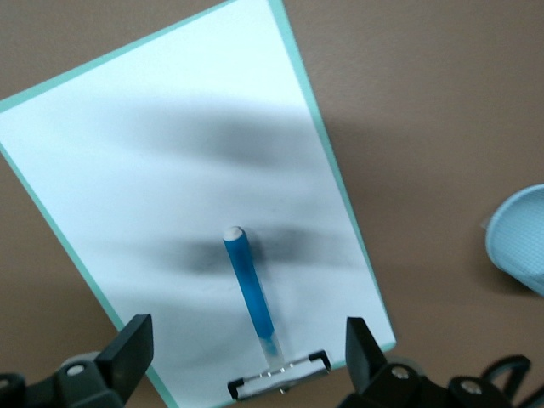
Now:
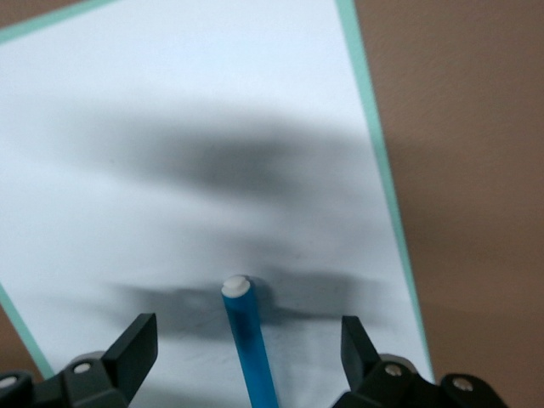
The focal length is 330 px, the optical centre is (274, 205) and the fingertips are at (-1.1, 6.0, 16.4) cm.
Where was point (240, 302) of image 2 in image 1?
[237, 245]
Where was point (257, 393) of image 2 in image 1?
[254, 308]
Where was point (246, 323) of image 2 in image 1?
[243, 261]
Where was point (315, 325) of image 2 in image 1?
[291, 259]
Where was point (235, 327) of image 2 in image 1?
[234, 263]
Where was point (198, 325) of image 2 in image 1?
[209, 265]
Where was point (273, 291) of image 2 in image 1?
[259, 236]
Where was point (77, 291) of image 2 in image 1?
[120, 240]
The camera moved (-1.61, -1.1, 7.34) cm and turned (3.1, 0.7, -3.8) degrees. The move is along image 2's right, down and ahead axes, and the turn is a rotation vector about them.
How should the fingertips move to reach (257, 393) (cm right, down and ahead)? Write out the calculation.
In image 1: (254, 308)
Lens distortion: small
With the camera's turn undone = (254, 308) rotated by (-3.1, -0.7, 3.8) degrees = (242, 326)
Shift in y = 326 - 393 = -67 px
Pixels from centre = 326 - 205 = 121 px
Depth = (focal length × move down - pixels from centre × move ahead) / shift = (330 × (-1.1) - 121 × 7.34) / (-67) = (-363 - 888.14) / (-67) = -1251.14 / (-67) = 18.7 cm
Right of the camera = (x - centre x) × depth / focal length = (257 - 274) × 18.7 / 330 = -1.0 cm
Down from the camera = (y - centre y) × depth / focal length = (393 - 205) × 18.7 / 330 = 10.7 cm
From the fingertips = (right, down, depth) - fingertips = (-1.0, 10.7, 18.7) - (-1.1, 6.0, 16.4) = (0.1, 4.7, 2.3) cm
Is that point where the fingertips would close? no
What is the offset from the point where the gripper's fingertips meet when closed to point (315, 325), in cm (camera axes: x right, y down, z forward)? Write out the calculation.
In image 1: (291, 259)
Lens distortion: small
With the camera's turn undone = (291, 259) rotated by (-3.1, -0.7, 3.8) degrees = (283, 278)
Shift in y = 278 - 325 = -47 px
Pixels from centre = 278 - 205 = 73 px
Depth = (focal length × move down - pixels from centre × move ahead) / shift = (330 × (-1.1) - 73 × 7.34) / (-47) = (-363 - 535.82) / (-47) = -898.82 / (-47) = 19.1 cm
Right of the camera = (x - centre x) × depth / focal length = (315 - 274) × 19.1 / 330 = 2.4 cm
Down from the camera = (y - centre y) × depth / focal length = (325 - 205) × 19.1 / 330 = 6.9 cm
From the fingertips = (right, down, depth) - fingertips = (2.4, 6.9, 19.1) - (-1.1, 6.0, 16.4) = (3.5, 0.9, 2.7) cm
Is that point where the fingertips would close? no
